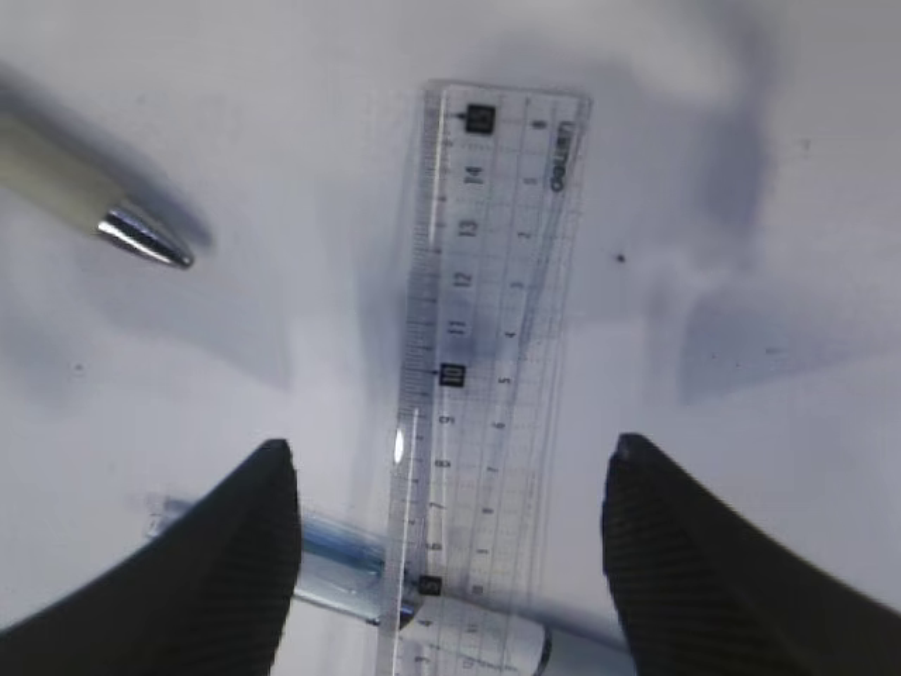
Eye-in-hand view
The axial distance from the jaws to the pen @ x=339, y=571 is 0.8 inches.
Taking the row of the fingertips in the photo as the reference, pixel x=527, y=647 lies below it.
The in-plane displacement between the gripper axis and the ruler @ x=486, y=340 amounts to 0.3 inches right and 0.4 inches up.
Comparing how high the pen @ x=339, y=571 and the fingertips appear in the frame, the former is lower.
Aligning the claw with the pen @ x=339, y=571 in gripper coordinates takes 0.9 inches left and 1.8 inches down.
